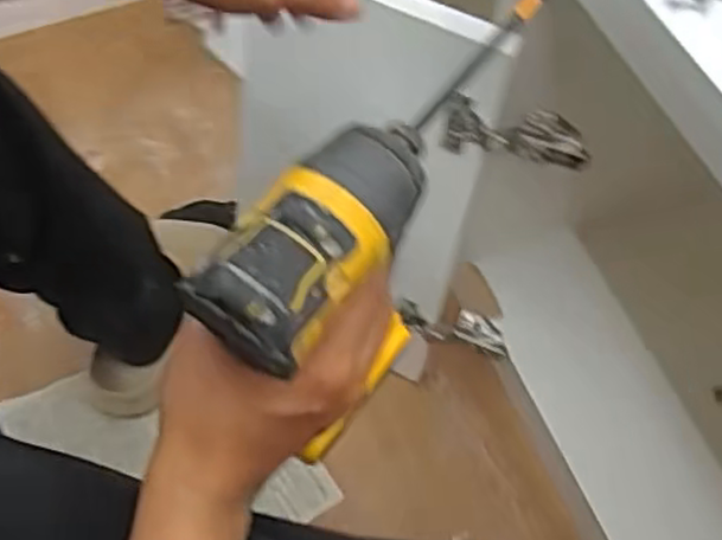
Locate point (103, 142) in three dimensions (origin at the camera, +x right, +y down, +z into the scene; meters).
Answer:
(-0.354, -0.177, 1.159)

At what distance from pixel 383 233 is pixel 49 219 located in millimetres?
414

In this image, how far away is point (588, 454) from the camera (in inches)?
39.71

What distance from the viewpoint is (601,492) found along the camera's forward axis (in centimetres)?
99.0

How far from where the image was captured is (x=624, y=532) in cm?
95.6

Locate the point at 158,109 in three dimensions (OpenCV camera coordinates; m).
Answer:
(-0.286, -0.228, 1.188)

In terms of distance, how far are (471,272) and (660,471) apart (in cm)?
30.7

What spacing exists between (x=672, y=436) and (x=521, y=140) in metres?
0.430

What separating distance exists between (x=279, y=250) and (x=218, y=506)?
0.127 m

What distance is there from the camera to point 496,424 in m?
0.980

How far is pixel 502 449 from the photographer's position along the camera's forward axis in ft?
3.184

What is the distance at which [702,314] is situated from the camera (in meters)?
0.926

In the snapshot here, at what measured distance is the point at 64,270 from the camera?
2.559 ft

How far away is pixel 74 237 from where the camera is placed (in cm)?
71.2

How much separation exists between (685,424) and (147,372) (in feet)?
1.991

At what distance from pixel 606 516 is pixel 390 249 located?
0.727 m

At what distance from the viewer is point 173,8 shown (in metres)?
1.185

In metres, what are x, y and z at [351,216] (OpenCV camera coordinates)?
(-0.004, -0.023, 0.354)
